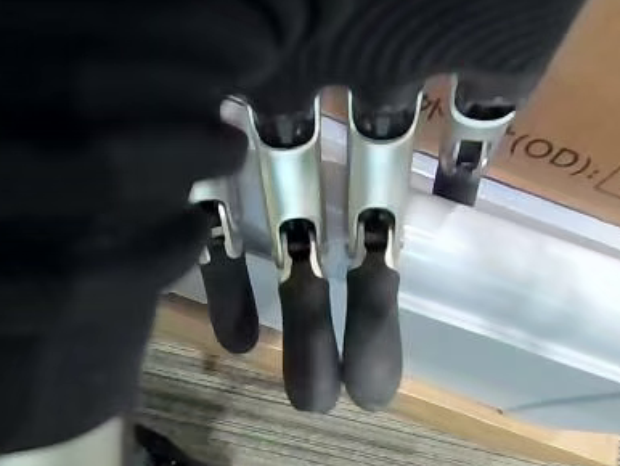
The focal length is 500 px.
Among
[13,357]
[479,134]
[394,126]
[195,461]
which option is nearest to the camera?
[13,357]

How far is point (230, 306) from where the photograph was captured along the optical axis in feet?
0.446

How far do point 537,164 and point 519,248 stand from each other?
0.032m

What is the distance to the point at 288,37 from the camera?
6.7 cm

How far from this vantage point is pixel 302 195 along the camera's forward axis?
0.119 m

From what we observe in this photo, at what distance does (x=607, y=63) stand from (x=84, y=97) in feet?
0.445

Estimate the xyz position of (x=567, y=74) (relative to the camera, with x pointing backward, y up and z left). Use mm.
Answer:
(-146, 41, -68)

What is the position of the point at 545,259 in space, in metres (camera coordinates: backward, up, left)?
(-0.167, -0.009, -0.076)

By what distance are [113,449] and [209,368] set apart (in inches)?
20.76

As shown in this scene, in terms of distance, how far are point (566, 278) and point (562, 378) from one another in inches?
4.55

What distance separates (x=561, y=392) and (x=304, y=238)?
0.781ft

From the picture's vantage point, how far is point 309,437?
1.816ft

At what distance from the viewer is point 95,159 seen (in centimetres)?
5.1

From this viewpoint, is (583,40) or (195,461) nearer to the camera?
(583,40)

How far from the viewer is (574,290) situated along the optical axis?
0.549 ft

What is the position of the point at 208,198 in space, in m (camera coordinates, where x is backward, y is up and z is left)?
(-0.117, 0.008, 0.023)

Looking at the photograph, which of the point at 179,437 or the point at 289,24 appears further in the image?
the point at 179,437

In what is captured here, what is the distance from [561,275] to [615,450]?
357 millimetres

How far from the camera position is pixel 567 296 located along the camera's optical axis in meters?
0.168

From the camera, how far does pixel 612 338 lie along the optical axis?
0.158m

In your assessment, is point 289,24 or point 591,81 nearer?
point 289,24

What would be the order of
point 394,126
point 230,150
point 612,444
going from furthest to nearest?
point 612,444, point 394,126, point 230,150

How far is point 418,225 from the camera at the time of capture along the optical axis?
15.7 cm
